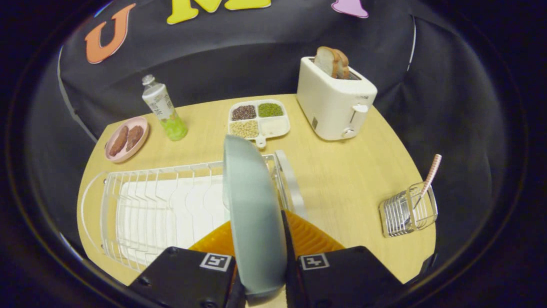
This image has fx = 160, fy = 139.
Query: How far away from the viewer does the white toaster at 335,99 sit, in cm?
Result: 30.4
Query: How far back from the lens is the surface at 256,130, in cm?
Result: 41.6
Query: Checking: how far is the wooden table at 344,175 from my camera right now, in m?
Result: 0.347
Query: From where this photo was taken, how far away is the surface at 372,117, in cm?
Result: 49.2
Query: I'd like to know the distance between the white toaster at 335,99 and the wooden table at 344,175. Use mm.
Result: 196
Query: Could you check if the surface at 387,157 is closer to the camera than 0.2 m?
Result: no
